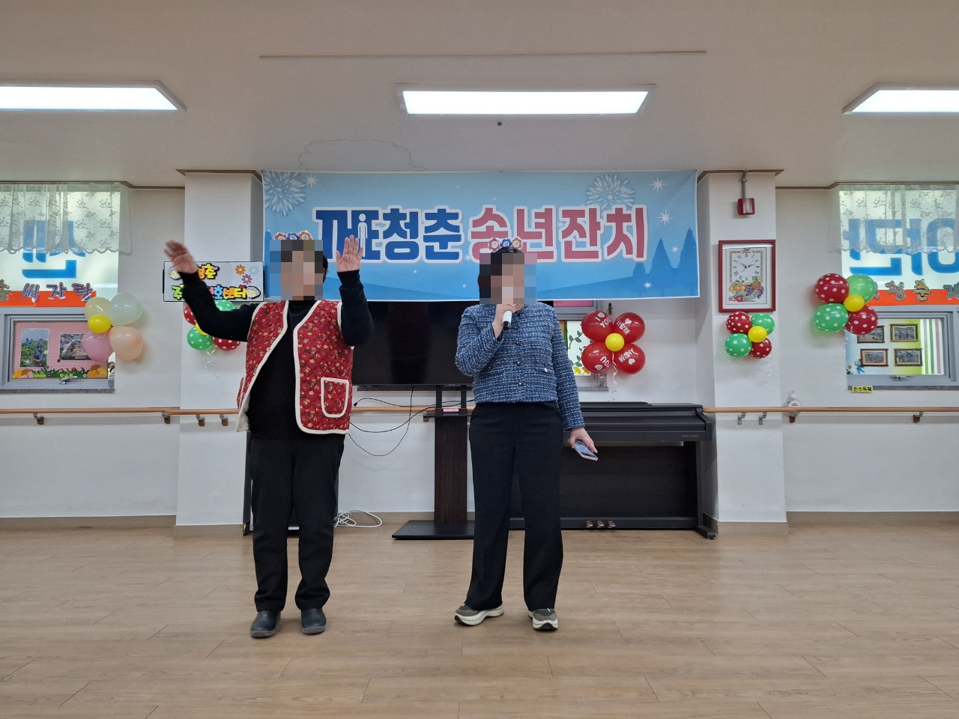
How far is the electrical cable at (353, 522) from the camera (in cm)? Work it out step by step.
Edges: (334, 518), (382, 520)
Real span ≈ 34.0 cm
Apparent span = √((382 - 334)² + (520 - 518)²) = 48 px
Focal length ≈ 640 px
Distance from the camera = focal length · real span / apparent span = 640 · 34.0 / 48 = 453.3 cm
